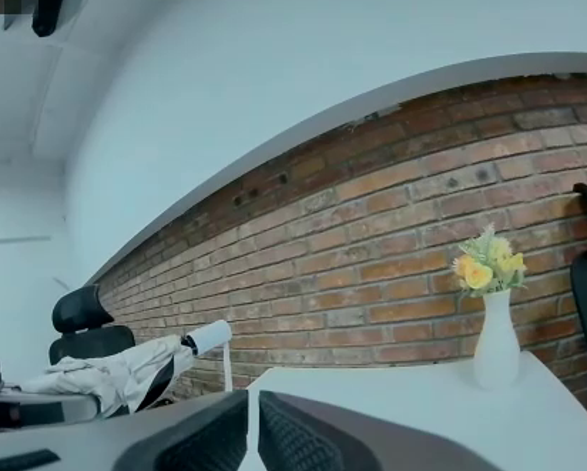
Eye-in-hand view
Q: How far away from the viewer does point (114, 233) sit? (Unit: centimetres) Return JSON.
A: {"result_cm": 104.6}
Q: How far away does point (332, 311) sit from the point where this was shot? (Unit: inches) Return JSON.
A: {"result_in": 24.7}
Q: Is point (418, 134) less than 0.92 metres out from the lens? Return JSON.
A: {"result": true}
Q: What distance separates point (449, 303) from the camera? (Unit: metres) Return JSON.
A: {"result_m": 0.501}
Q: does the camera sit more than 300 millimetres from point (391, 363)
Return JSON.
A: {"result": true}
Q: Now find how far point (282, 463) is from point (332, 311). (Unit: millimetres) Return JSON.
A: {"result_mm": 593}
